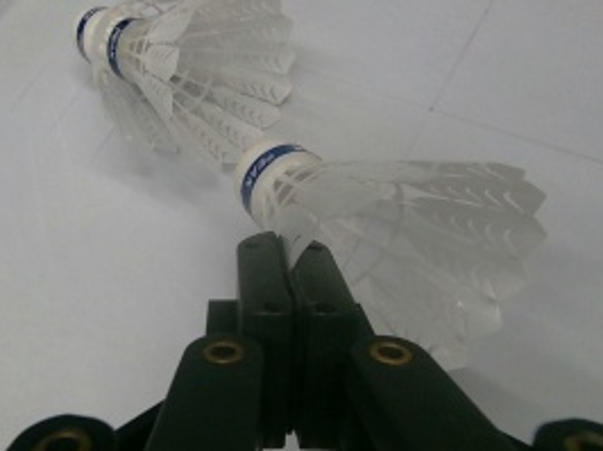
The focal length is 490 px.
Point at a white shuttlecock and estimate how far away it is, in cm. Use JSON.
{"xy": [157, 73], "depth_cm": 17.4}
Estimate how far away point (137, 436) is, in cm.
6.5
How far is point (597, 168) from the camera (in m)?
0.17
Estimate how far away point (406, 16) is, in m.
0.21
